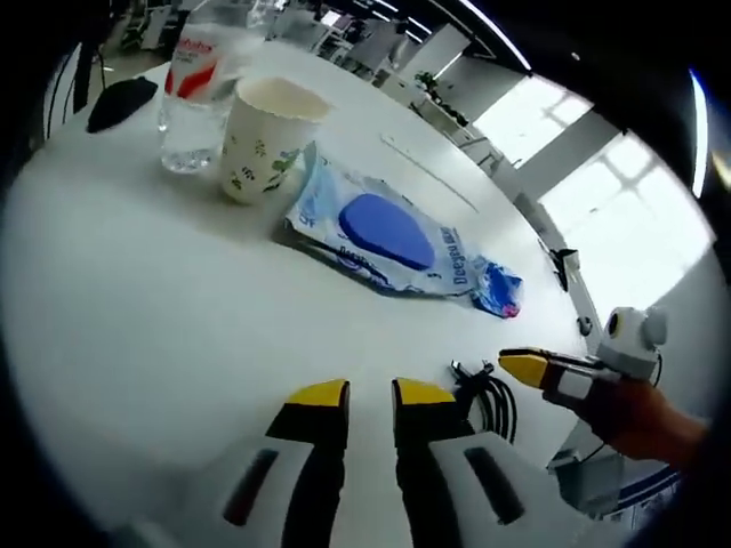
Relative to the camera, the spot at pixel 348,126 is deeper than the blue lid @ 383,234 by 12.8 cm.
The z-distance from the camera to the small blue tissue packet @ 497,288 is 33.5 cm.
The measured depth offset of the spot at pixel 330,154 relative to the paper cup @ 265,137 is 15.4 cm.
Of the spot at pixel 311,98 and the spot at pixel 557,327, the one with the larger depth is the spot at pixel 557,327.
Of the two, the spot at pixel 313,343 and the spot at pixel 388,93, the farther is the spot at pixel 388,93.
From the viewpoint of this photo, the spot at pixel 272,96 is 12.9 cm away.
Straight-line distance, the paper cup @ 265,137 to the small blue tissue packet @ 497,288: 35.3 cm.
